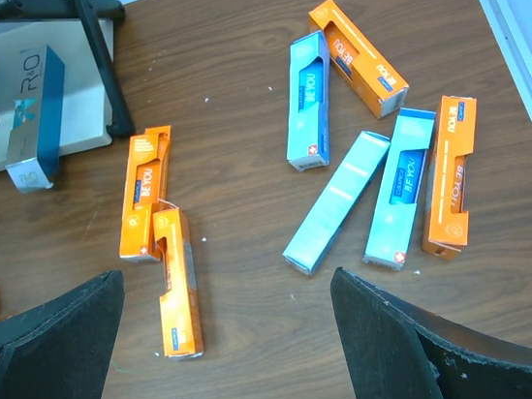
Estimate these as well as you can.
Say the orange toothpaste box at pixel (373, 78) is blown rightward. Does it drift toward the middle or the edge of the image?
the edge
Would a gripper starting at the right edge of the image have more or less risk of hitting the orange toothpaste box at pixel (373, 78) than one at the left edge?
more
